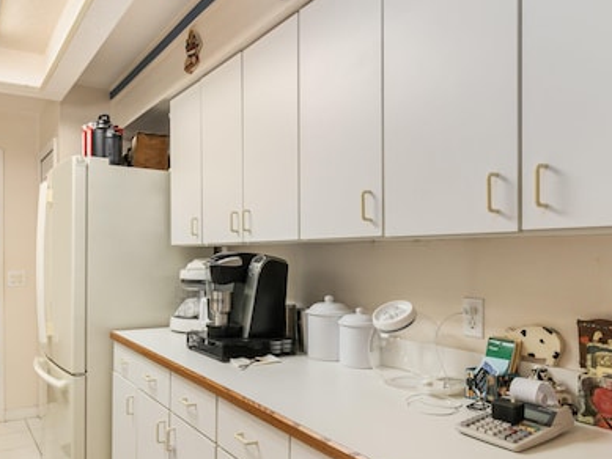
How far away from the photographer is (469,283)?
1.55 m

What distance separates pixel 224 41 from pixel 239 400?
150 centimetres

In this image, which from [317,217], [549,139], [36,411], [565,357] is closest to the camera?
[549,139]

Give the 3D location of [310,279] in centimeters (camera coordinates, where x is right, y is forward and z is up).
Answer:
(1, 222, -22)

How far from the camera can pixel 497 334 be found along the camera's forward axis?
1.46m

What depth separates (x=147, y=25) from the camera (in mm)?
2693

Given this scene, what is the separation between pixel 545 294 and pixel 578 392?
0.83ft

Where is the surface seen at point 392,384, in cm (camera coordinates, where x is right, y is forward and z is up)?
(25, 150, -47)

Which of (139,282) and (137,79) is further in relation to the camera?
(137,79)

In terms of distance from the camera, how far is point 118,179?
2.46 metres

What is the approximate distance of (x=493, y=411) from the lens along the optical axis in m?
1.15

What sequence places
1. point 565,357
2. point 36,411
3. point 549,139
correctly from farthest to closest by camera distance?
point 36,411
point 565,357
point 549,139

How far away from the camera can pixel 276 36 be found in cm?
183

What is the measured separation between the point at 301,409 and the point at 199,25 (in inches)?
73.1

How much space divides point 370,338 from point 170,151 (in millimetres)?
1488

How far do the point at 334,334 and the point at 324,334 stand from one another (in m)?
0.04

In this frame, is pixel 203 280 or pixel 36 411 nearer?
pixel 203 280

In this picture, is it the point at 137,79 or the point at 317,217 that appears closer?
the point at 317,217

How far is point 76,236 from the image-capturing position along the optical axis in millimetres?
2302

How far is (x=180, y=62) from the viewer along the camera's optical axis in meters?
2.50

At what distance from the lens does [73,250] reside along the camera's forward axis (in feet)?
7.52

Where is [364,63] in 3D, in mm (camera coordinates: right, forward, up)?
(157, 1458, 463)

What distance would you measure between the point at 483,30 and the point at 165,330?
1.92 meters
